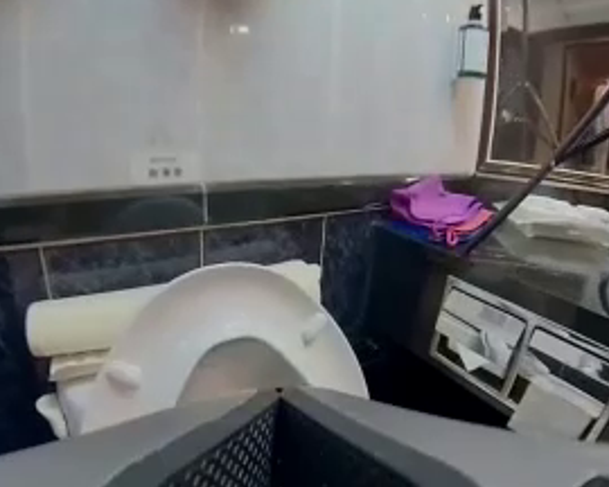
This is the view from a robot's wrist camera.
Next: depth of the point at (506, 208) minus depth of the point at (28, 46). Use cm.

around 19.7 centimetres

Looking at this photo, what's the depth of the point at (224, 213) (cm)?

around 51.4 centimetres

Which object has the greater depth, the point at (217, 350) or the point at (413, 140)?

the point at (413, 140)

